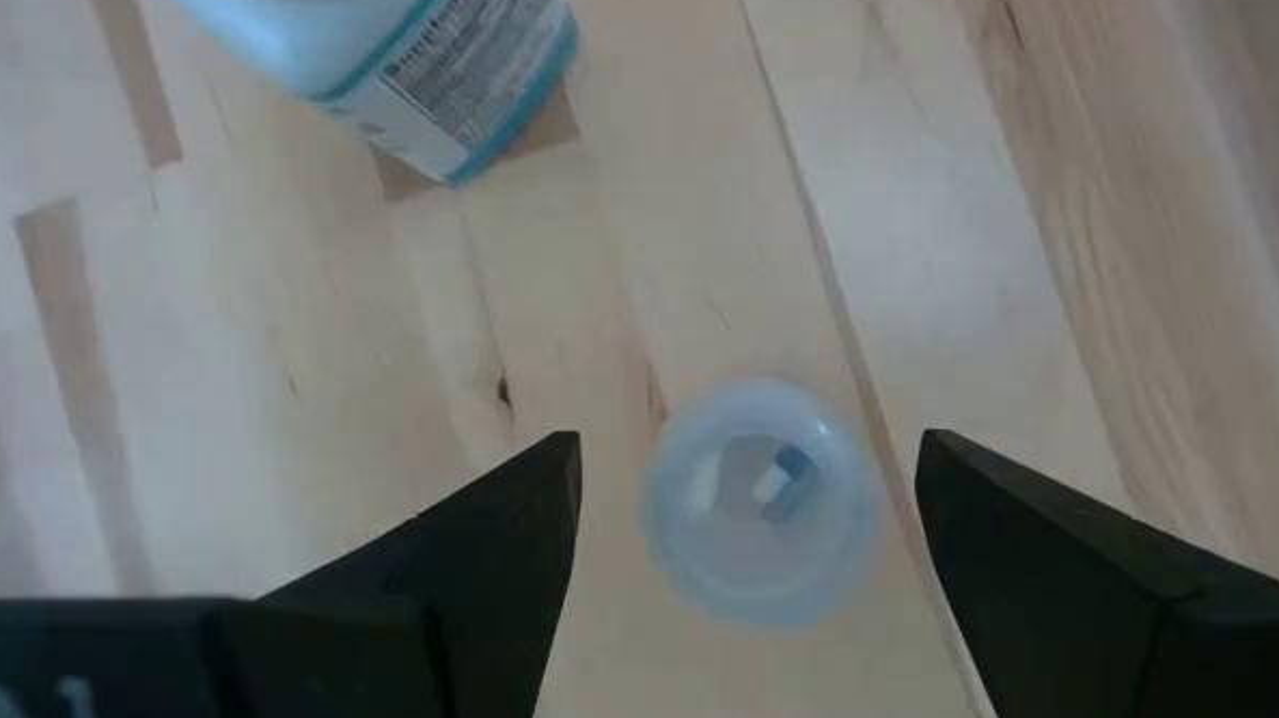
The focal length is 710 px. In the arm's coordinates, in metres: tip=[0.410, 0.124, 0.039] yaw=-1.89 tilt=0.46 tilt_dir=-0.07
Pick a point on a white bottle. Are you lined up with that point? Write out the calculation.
White bottle: at (417, 37)
Where the gripper would land: (750, 466)
Offset right in the picture ≈ -0.051 m
Offset up in the picture ≈ 0.066 m
Picture right, in the arm's axes = (cos(yaw), sin(yaw)) = (cos(-1.89), sin(-1.89)) = (-0.314, -0.949)
Picture up, in the arm's axes = (-sin(yaw), cos(yaw)) = (0.949, -0.314)
Move = offset right × picture right + offset up × picture up = -0.051 × (-0.314, -0.949) + 0.066 × (0.949, -0.314) = (0.079, 0.028) m
Target = tip + move = (0.410, 0.124) + (0.079, 0.028) = (0.489, 0.152) m
Distance to move = √(0.079² + 0.028²) = 0.084 m
Lined up (within 0.02 m)? 0.084 ≥ 0.02, so no
